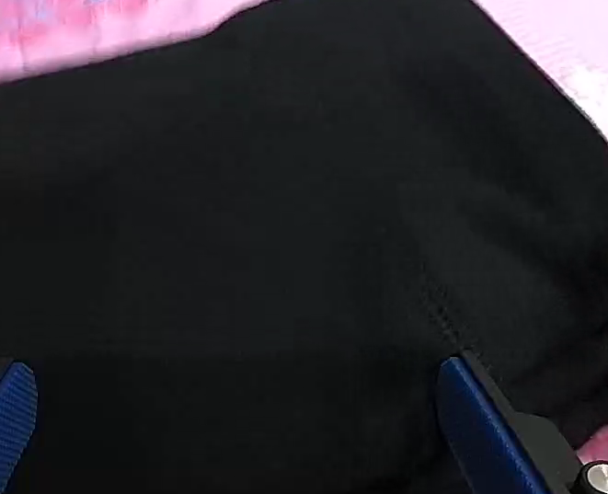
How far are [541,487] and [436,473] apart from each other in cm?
5.9

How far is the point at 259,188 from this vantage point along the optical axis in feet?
0.55

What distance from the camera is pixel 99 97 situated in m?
0.19

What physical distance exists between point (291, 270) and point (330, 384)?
0.03 m

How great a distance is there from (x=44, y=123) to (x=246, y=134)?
7.3 centimetres

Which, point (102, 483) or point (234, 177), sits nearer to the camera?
point (102, 483)

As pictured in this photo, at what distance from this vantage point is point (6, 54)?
0.28 metres

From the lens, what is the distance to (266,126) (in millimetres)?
179

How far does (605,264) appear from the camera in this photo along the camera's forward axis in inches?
5.90

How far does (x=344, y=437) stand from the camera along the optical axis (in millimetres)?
132

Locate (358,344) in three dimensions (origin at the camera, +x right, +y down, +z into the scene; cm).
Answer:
(1.4, 2.5, 14.3)

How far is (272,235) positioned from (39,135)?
9.1 centimetres

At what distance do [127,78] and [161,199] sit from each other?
0.06 metres

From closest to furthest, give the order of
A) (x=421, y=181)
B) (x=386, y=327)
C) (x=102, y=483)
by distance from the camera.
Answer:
(x=102, y=483) → (x=386, y=327) → (x=421, y=181)

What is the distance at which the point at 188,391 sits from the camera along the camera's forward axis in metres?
0.14

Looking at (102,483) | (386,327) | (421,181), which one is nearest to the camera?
(102,483)

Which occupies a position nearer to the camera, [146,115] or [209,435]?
[209,435]

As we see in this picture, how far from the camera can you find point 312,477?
0.417ft

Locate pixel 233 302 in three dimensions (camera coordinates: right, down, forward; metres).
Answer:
(-0.018, 0.015, 0.149)

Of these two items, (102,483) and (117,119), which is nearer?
(102,483)

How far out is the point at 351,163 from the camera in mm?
171

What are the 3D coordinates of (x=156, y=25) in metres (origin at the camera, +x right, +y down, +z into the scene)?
(-0.081, -0.124, 0.294)

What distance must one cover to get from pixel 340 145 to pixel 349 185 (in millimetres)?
15
